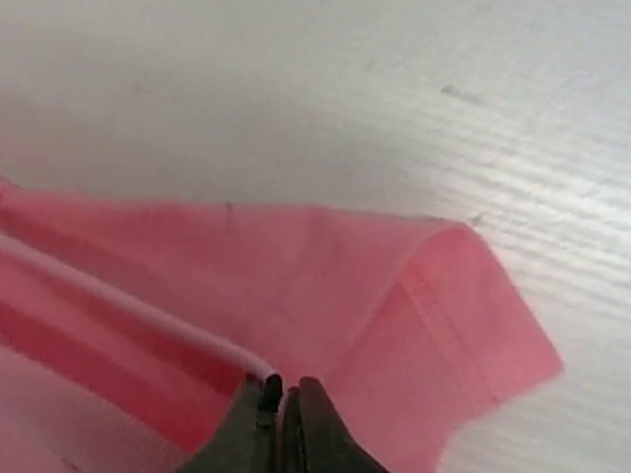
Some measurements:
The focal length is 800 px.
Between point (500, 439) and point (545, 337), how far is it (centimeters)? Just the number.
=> 2.7
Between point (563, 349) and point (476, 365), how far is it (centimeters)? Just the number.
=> 2.1
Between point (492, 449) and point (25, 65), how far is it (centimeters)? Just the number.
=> 14.8
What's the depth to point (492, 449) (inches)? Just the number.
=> 7.5
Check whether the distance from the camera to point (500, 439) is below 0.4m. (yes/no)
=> yes
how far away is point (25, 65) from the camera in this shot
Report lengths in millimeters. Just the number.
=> 195
